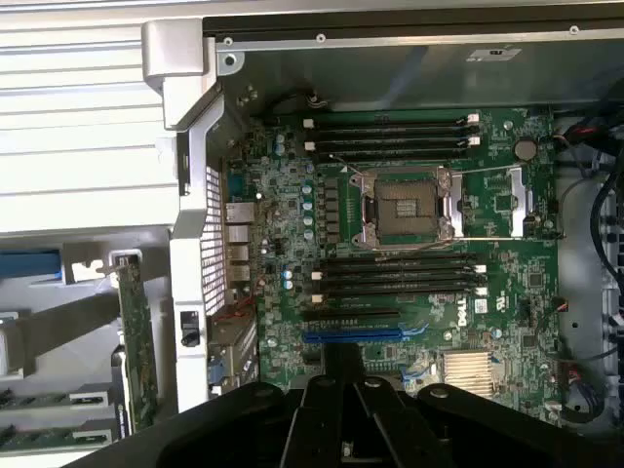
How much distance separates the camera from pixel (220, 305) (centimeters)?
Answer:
About 30.5 cm from the camera.
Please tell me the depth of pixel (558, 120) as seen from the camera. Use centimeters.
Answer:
It's about 35.8 cm away.
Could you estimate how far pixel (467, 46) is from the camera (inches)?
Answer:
9.1 in or so.
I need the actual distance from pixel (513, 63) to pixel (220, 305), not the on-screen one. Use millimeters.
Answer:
They're about 275 mm apart.
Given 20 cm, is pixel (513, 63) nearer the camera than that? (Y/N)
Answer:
N
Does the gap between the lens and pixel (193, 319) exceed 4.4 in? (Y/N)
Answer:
Y
